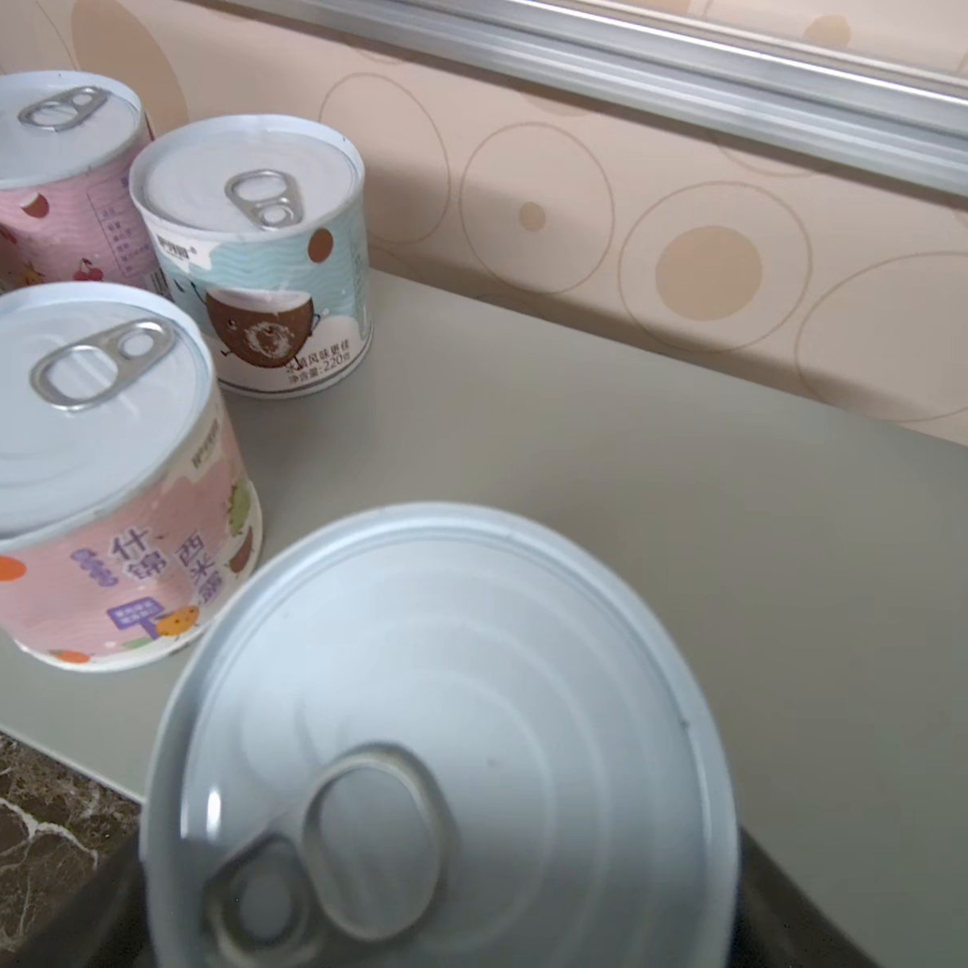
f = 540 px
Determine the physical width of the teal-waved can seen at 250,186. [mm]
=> 66 millimetres
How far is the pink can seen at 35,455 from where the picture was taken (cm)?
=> 11.1 centimetres
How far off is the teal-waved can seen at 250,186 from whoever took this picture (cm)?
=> 17.4 centimetres
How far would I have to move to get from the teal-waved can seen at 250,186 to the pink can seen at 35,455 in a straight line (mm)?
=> 107 millimetres
